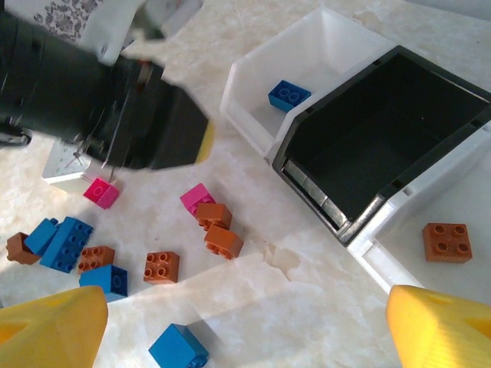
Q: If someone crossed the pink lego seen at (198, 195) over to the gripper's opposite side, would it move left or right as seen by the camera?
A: Right
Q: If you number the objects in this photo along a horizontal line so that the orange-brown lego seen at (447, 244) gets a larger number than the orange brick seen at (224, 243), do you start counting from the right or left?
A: Left
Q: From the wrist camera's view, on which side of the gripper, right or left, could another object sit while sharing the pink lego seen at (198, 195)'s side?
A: Left
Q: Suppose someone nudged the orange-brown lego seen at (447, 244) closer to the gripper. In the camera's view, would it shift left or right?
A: Left
